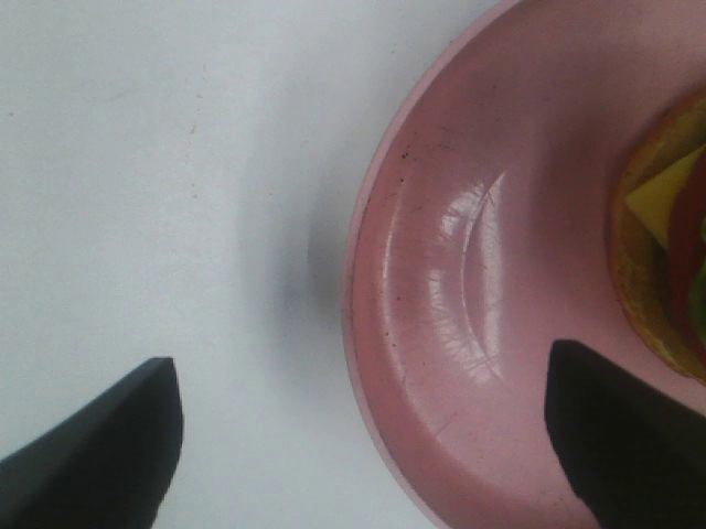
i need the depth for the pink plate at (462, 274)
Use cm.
Approximately 18.5 centimeters
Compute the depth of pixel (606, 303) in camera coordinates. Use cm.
Approximately 18.9 centimeters
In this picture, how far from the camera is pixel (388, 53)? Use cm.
Approximately 18.4 centimeters
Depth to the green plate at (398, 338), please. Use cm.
Not found
